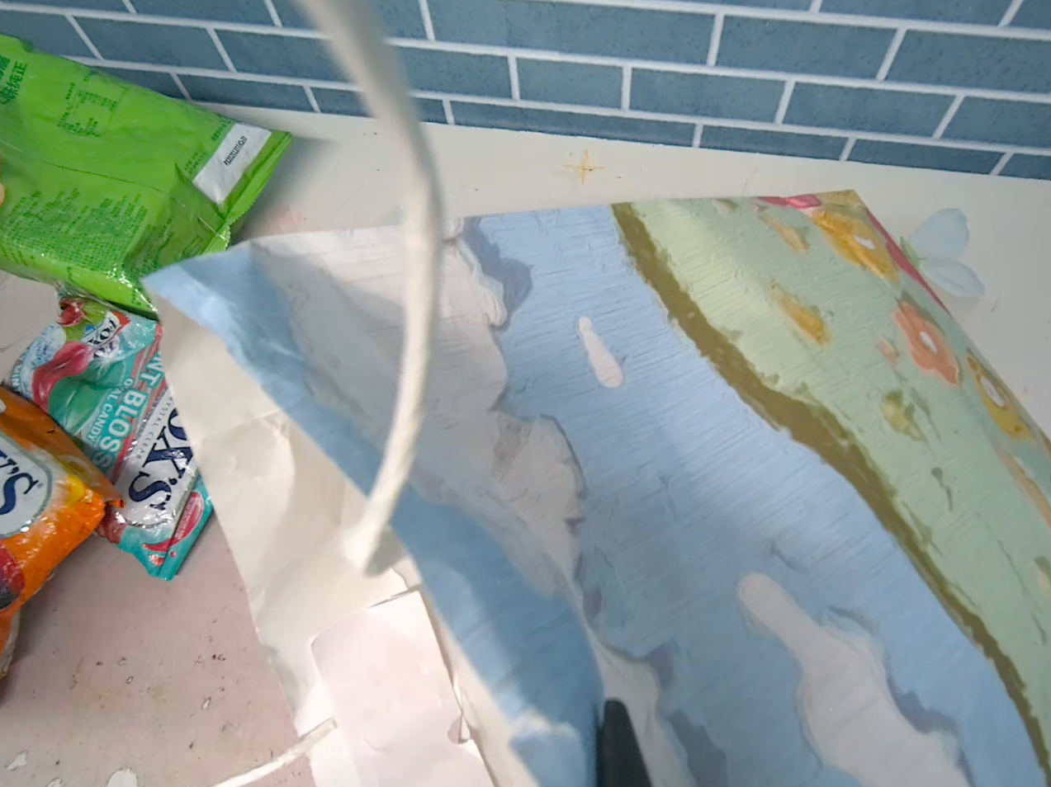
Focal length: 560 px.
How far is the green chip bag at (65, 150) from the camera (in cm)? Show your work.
Actual span ≈ 13.3 cm
Opposite edges: (22, 276), (94, 69)
Span in pixels = √((94 − 22)² + (276 − 69)²) = 219 px
Distance from the camera = focal length × actual span / span in pixels = 560 × 13.3 / 219 = 34.0 cm
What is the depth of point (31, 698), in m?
0.281
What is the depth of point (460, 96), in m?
0.464
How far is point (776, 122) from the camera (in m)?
0.455
